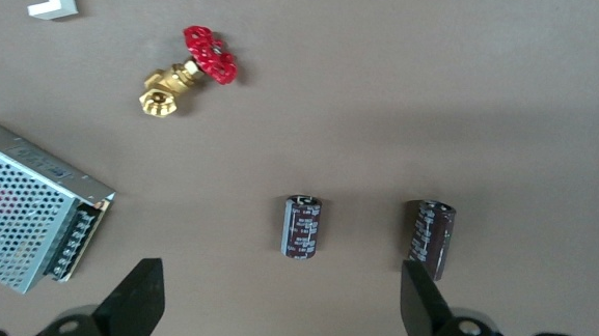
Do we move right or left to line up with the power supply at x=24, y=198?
With respect to the fingers, the power supply at x=24, y=198 is located on the left.
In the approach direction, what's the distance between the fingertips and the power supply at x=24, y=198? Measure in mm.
Ignoring sideways offset, the power supply at x=24, y=198 is ahead of the fingertips along the gripper's pointing direction by 156 millimetres.
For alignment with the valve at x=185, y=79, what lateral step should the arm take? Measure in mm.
Laterally, the valve at x=185, y=79 lies away from the gripper tips by 84 millimetres to the left.
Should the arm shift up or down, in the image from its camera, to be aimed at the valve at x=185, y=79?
To point straight at the valve at x=185, y=79, the robot's hand shifts in its camera picture up.
